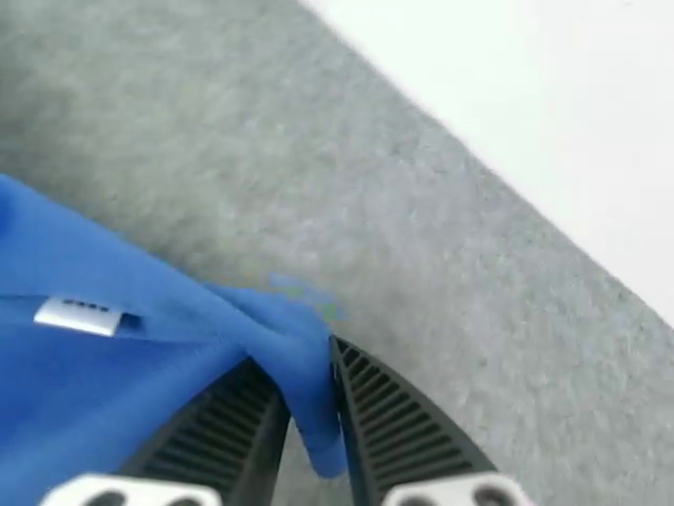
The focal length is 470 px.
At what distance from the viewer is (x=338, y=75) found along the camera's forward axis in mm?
325

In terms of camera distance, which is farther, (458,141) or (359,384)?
(458,141)

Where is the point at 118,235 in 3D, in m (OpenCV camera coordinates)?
(-0.109, -0.009, 0.226)

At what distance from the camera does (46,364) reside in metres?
0.158

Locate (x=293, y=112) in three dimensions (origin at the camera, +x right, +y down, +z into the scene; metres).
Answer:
(-0.034, -0.088, 0.297)

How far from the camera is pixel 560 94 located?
33.0 centimetres

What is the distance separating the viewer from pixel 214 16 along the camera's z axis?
28.6 centimetres

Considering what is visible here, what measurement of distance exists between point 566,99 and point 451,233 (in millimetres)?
121

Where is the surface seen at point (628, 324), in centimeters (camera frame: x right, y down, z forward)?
(24.6, 6.2, 41.9)

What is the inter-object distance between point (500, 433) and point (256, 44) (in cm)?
29.3

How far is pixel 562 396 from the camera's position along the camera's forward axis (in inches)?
13.83

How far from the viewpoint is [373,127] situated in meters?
0.329

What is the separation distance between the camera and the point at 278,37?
0.307 meters

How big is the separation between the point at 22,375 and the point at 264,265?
0.410 feet

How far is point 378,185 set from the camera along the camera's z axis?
1.039 feet

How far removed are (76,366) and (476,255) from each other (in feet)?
0.870

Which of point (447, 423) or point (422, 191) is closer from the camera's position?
point (447, 423)

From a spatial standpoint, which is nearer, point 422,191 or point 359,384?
point 359,384

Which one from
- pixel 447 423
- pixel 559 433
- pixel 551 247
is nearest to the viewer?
pixel 447 423

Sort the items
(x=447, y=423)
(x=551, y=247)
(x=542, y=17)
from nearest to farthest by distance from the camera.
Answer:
(x=447, y=423)
(x=542, y=17)
(x=551, y=247)

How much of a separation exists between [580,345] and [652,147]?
156 millimetres

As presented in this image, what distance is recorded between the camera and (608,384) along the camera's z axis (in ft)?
1.252

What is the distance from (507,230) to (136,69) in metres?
0.276
